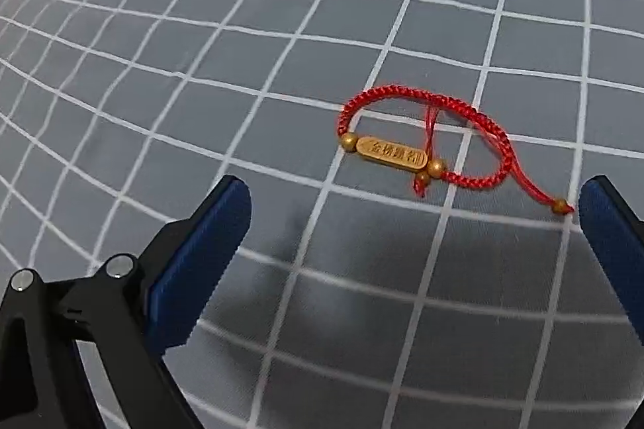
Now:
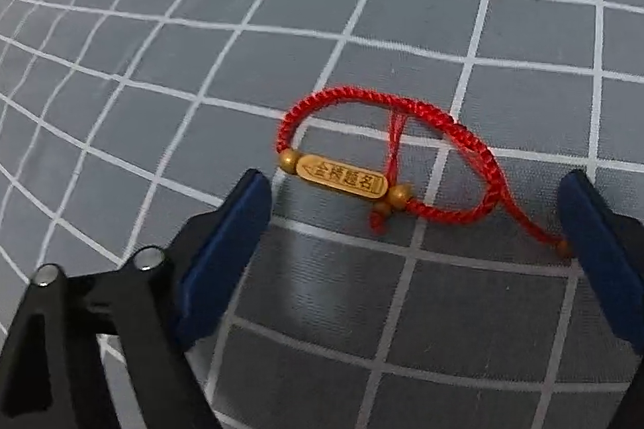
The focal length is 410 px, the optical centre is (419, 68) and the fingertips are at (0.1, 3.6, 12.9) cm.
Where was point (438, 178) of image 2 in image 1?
[464, 154]
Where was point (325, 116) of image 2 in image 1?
[375, 108]
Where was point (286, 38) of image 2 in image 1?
[337, 46]
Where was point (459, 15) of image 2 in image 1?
[476, 33]
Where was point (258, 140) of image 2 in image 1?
[319, 127]
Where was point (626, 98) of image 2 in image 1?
[606, 99]
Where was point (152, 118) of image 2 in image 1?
[217, 110]
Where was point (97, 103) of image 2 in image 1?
[160, 96]
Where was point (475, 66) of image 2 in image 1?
[490, 73]
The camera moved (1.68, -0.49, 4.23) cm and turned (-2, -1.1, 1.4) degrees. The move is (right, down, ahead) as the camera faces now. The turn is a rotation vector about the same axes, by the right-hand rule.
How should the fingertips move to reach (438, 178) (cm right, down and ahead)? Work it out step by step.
Same point in image 1: (464, 154)
Lens distortion: small
With the camera's turn undone = (464, 154) rotated by (2, 1.1, -1.4) degrees = (474, 138)
Parallax in y = 138 − 178 = -40 px
Pixels from centre = 138 − 68 = 70 px
Depth = (focal length × move down − pixels from centre × move ahead) ÷ parallax = (410 × (-0.49) − 70 × 4.23) ÷ (-40) = (-200.9 − 296.1) ÷ (-40) = -497 ÷ (-40) = 12.4 cm
Right of the camera = (x − centre x) × depth ÷ focal length = (438 − 419) × 12.4 ÷ 410 = 0.6 cm
Down from the camera = (y − centre y) × depth ÷ focal length = (178 − 68) × 12.4 ÷ 410 = 3.3 cm
From the fingertips = (right, down, depth) − fingertips = (0.6, 3.3, 12.4) − (0.1, 3.6, 12.9) = (0.5, -0.3, -0.5) cm
Between the fingers? yes
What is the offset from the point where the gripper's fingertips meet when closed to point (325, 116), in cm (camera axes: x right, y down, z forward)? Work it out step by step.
Same point in image 1: (375, 108)
Lens distortion: small
With the camera's turn undone = (375, 108) rotated by (2, 1.1, -1.4) degrees = (384, 94)
Parallax in x = 384 − 325 = 59 px
Pixels from centre = 384 − 419 = -35 px
Depth = (focal length × move right − pixels from centre × move ahead) ÷ parallax = (410 × 1.68 − (-35) × 4.23) ÷ 59 = (688.8 − (-148.05)) ÷ 59 = 836.85 ÷ 59 = 14.2 cm
Right of the camera = (x − centre x) × depth ÷ focal length = (325 − 419) × 14.2 ÷ 410 = -3.3 cm
Down from the camera = (y − centre y) × depth ÷ focal length = (116 − 68) × 14.2 ÷ 410 = 1.7 cm
From the fingertips = (right, down, depth) − fingertips = (-3.3, 1.7, 14.2) − (0.1, 3.6, 12.9) = (-3.4, -1.9, 1.3) cm
Between the fingers? no
